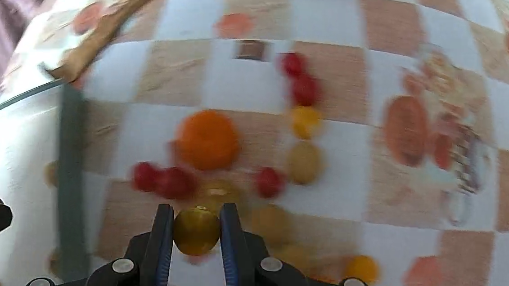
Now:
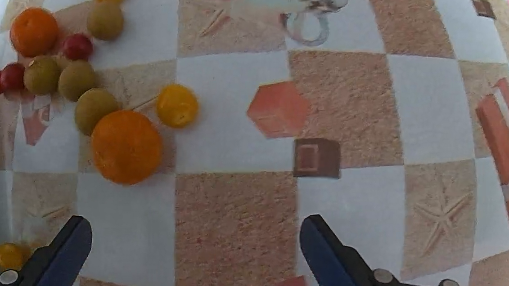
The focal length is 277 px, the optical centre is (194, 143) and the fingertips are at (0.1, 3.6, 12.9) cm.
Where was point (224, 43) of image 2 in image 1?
[402, 215]
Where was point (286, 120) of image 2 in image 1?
out of view
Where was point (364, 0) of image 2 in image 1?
[495, 179]
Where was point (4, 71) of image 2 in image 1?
[166, 175]
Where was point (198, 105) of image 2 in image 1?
[373, 269]
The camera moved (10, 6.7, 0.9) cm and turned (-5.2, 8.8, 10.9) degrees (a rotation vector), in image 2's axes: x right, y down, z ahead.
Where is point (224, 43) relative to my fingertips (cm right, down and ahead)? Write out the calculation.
In image 1: (402, 215)
Lens distortion: too large to triangulate
Estimated depth ~ 15.2 cm
Right of the camera ~ 1.7 cm
Down from the camera ~ -5.8 cm
From the fingertips = (right, down, depth) - fingertips = (1.7, -5.8, 15.2) - (0.1, 3.6, 12.9) = (1.6, -9.4, 2.3) cm
Between the fingers? no
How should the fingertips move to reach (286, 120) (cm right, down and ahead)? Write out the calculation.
In image 1: out of view, so can't triangulate
Estimated depth ~ 13.8 cm
Right of the camera = (x - centre x) * depth / focal length = (286 - 194) * 13.8 / 277 = 4.6 cm
Down from the camera = (y - centre y) * depth / focal length = (120 - 143) * 13.8 / 277 = -1.1 cm
From the fingertips = (right, down, depth) - fingertips = (4.6, -1.1, 13.8) - (0.1, 3.6, 12.9) = (4.5, -4.7, 0.9) cm
Between the fingers? no
